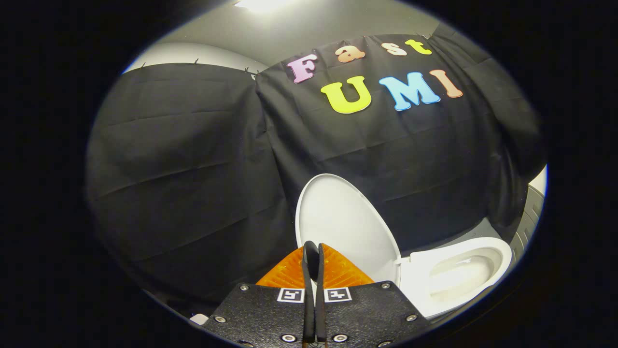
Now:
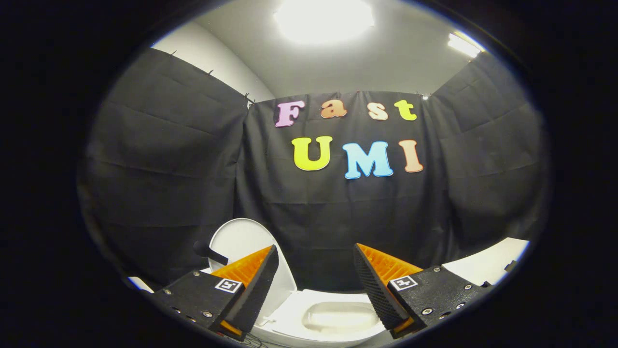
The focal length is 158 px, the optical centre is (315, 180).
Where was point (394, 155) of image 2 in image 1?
[432, 83]
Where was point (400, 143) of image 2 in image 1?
[431, 72]
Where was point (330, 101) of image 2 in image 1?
[342, 48]
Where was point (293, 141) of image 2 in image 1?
[322, 89]
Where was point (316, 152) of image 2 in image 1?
[353, 94]
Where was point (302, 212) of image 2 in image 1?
[365, 162]
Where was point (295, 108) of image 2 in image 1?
[308, 62]
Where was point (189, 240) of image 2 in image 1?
[243, 239]
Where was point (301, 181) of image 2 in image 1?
[349, 126]
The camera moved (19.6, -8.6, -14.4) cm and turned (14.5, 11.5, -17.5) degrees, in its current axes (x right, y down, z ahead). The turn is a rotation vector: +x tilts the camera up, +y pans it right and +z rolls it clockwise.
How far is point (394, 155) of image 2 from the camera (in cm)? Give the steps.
In image 1: (432, 83)
Lens distortion: too large to triangulate
Estimated depth ≈ 109.0 cm
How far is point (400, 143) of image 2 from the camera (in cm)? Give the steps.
In image 1: (431, 72)
Lens distortion: too large to triangulate
Estimated depth ≈ 109.8 cm
